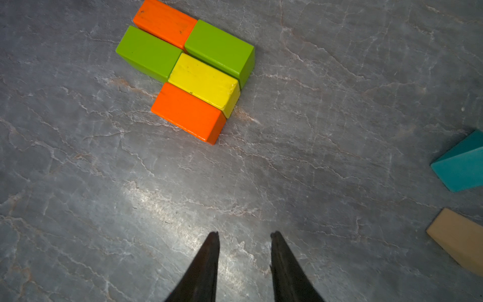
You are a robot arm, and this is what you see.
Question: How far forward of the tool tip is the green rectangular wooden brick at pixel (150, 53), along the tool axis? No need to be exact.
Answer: Roughly 12 cm

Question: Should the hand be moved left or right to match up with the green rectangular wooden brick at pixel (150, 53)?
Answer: Left

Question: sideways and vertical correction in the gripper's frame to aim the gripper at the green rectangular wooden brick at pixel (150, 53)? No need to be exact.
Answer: Left 9 cm; up 9 cm

